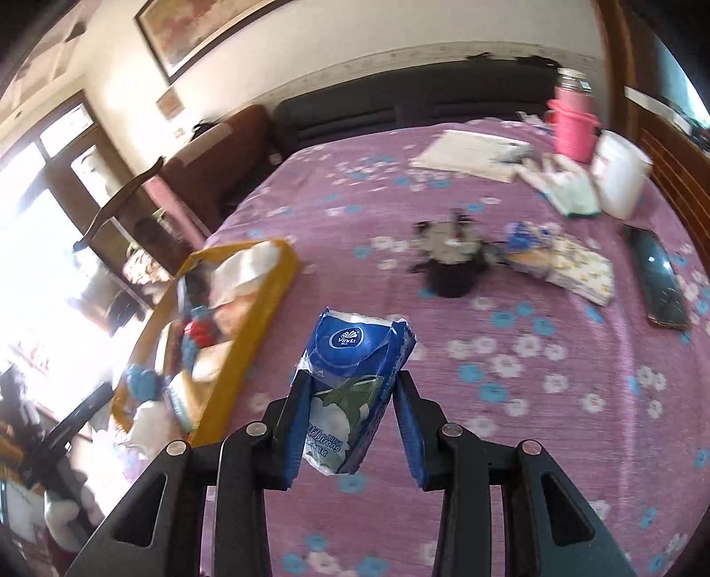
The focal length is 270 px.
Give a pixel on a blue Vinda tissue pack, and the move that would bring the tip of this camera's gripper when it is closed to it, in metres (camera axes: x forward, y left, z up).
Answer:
(349, 381), offset (-0.026, 0.002, 0.007)

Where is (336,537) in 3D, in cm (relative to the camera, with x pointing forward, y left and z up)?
(15.6, 1.1, -18.0)

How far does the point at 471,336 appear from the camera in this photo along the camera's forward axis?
228 millimetres

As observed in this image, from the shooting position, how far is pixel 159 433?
224mm

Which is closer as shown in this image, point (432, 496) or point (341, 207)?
point (432, 496)

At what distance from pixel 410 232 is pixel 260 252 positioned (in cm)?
18.6

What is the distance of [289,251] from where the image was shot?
1.132 feet

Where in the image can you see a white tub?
(621,173)

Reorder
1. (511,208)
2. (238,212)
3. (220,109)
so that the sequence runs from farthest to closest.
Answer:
(220,109)
(238,212)
(511,208)

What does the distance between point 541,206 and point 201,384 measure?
48.9 cm

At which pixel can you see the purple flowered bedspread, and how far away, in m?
(510, 355), 0.204 m

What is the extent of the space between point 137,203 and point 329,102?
3.834ft

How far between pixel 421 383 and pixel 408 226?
0.21 m

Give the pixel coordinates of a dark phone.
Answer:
(661,284)

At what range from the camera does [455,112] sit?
1.03 meters

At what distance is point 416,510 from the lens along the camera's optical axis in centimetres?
15.5

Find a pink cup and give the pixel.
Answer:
(572, 128)

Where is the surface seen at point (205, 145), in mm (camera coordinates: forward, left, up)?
(1165, 812, 895)

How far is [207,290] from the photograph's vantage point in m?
0.37

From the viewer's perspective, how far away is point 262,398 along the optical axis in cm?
25.7

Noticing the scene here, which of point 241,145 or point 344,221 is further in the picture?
point 241,145

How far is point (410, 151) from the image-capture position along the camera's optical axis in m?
0.49
